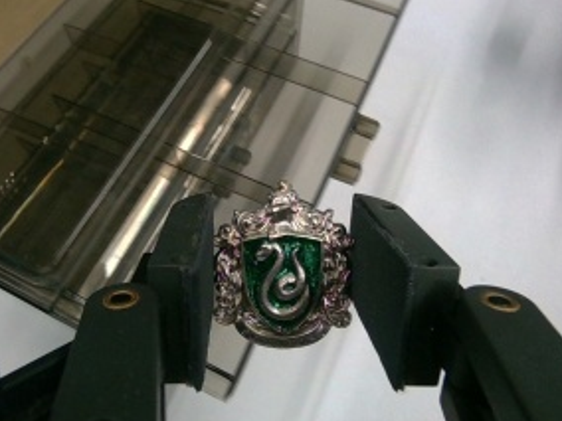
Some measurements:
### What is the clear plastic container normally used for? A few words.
Storing and organizing items

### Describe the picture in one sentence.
A black two-fingered gripper is around a silver crest badge with a snake on a green shield, with a clear plastic container on a white surface behind it.

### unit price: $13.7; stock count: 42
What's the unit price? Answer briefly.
$13.7

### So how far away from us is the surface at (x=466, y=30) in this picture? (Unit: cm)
35.3 cm

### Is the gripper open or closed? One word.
Open

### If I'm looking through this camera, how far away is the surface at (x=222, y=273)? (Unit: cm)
9.1 cm

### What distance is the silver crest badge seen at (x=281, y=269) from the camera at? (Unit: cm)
8.9 cm

